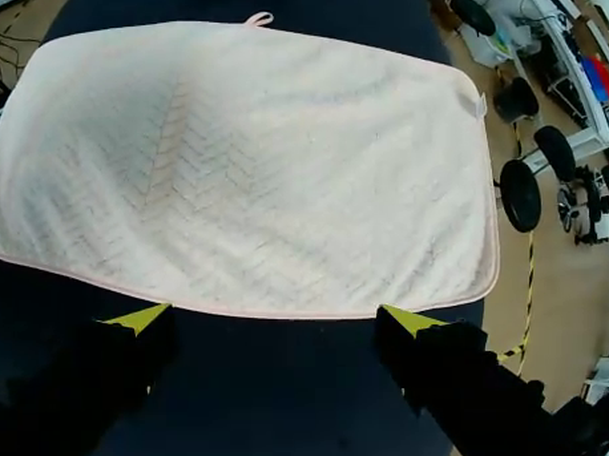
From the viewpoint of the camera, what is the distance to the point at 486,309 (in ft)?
3.681

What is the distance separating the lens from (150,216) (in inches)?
9.43

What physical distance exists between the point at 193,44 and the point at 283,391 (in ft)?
1.339

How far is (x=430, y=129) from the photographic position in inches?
12.46

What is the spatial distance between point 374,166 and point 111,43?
38.3 cm

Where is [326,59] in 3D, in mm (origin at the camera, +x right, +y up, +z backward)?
(31, 207, -300)

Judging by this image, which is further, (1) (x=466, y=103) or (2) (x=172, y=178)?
(1) (x=466, y=103)

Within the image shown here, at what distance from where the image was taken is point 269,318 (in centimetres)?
25.1

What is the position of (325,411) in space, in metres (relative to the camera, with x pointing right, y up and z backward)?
(0.026, -0.195, -0.252)

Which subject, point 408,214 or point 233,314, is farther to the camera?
point 408,214

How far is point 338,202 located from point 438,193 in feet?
0.426

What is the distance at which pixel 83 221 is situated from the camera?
0.734ft

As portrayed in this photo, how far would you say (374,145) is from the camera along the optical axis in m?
0.294

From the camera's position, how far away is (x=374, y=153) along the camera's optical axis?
0.292 m

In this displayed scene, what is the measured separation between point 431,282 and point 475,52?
6.006 feet

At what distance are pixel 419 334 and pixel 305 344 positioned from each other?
20.0 cm

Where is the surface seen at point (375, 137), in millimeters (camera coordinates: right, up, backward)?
(81, 100, -295)

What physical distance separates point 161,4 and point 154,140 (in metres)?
0.242

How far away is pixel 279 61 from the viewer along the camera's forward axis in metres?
0.289

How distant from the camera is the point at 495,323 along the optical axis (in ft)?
3.694
